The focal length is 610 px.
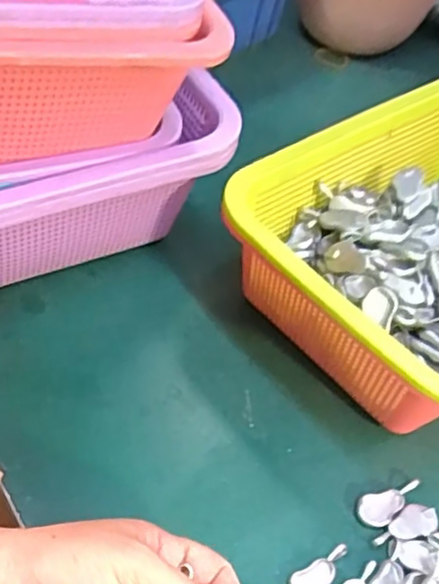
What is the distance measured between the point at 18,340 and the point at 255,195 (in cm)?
16.7

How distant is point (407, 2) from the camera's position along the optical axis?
64.5 cm

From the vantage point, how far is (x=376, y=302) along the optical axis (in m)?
0.38

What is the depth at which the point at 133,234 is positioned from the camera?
42.7cm

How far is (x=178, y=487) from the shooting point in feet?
1.05

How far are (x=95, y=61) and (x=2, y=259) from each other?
0.390ft

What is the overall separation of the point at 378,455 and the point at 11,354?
22.6 centimetres

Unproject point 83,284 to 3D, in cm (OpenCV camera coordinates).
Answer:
(-9.3, -0.3, 41.6)

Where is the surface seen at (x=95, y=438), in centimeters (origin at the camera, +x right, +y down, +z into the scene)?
(-6.9, 8.2, 33.0)

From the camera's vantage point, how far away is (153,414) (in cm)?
35.2

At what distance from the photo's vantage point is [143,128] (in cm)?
37.3

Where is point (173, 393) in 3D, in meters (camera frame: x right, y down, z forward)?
(-0.028, 0.062, 0.366)

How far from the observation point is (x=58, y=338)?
0.38 m

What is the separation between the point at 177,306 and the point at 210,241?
0.244ft

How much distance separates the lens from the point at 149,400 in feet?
1.17

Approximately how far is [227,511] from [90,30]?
23.7cm

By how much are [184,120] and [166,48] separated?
95 millimetres

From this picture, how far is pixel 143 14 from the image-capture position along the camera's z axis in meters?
0.31
